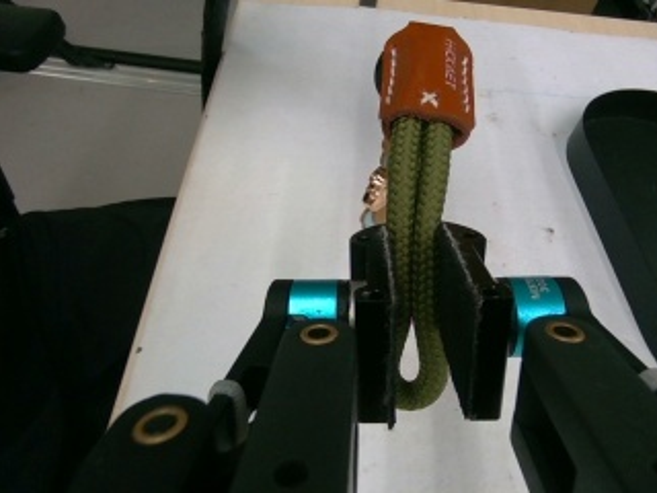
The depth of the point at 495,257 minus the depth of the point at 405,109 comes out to 202 millimeters.
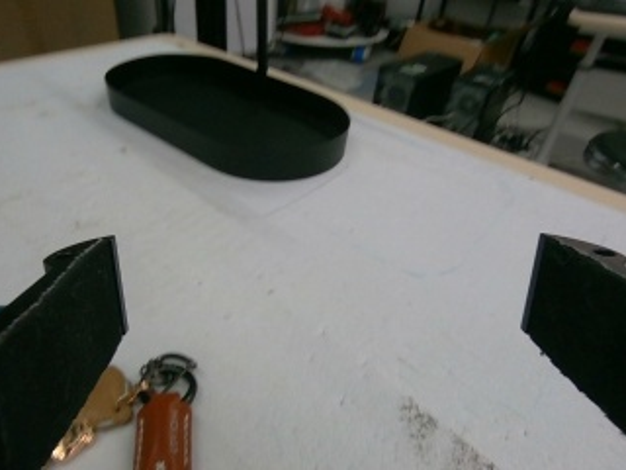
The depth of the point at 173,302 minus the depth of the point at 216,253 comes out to -38 millimeters.
